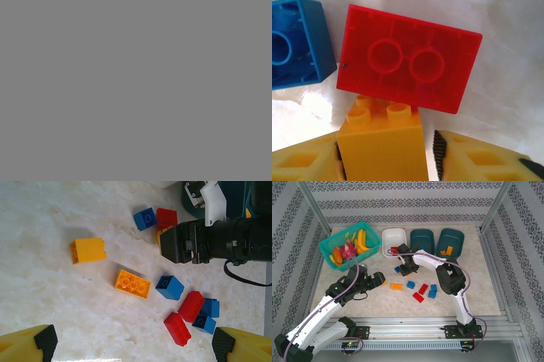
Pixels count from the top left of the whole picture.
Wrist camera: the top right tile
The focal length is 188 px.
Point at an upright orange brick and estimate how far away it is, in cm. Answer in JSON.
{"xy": [382, 162], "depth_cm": 6.9}
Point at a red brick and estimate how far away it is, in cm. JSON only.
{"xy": [408, 64], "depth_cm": 7.1}
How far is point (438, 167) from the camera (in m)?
0.088
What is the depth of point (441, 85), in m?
0.072
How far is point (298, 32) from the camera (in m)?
0.079
